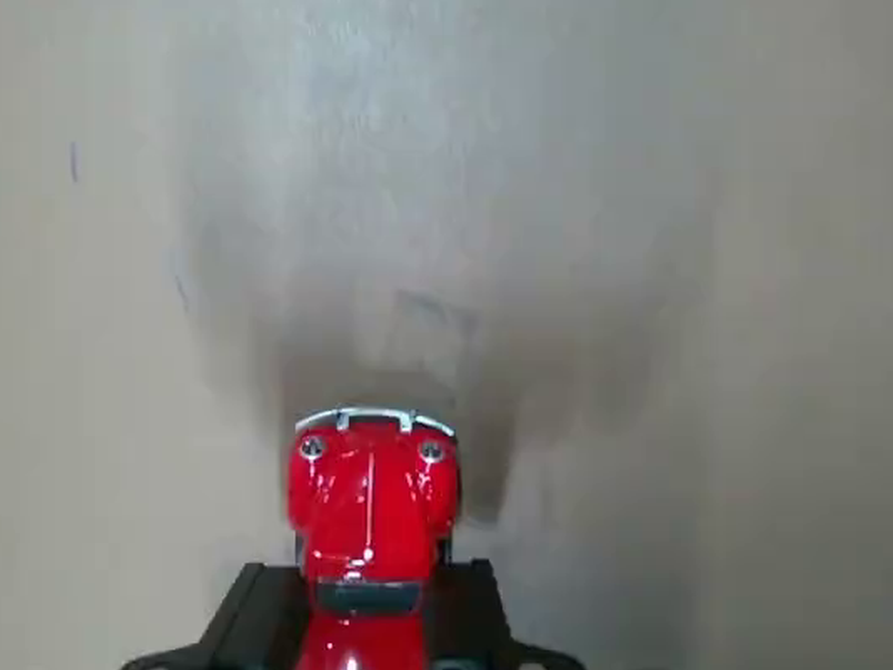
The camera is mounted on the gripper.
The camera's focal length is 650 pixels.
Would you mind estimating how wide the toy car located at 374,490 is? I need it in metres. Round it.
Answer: The width of the toy car located at 374,490 is 0.04 m.
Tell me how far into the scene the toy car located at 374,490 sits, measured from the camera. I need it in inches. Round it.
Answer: Along the camera's viewing axis, the toy car located at 374,490 is 6 in out.
